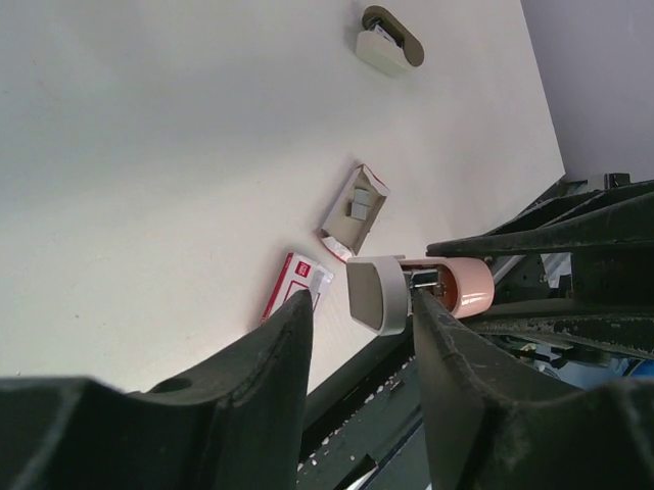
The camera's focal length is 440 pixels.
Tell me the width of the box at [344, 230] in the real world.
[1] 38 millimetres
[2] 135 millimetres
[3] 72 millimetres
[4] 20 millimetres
1
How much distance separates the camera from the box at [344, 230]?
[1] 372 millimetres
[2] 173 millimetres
1
